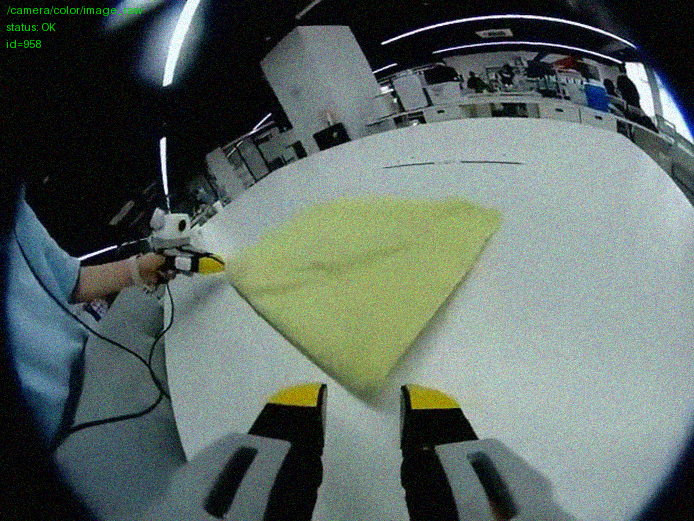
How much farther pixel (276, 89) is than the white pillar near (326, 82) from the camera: 0.46 m.
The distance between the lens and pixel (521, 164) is 0.27 m.
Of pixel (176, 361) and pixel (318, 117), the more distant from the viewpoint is pixel (318, 117).
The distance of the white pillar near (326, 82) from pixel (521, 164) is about 2.60 m.
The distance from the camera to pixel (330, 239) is 0.29 m.
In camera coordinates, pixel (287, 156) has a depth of 4.73 m.
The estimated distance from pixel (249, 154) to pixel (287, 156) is 1.07 m.
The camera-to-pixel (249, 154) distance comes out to 4.69 m.
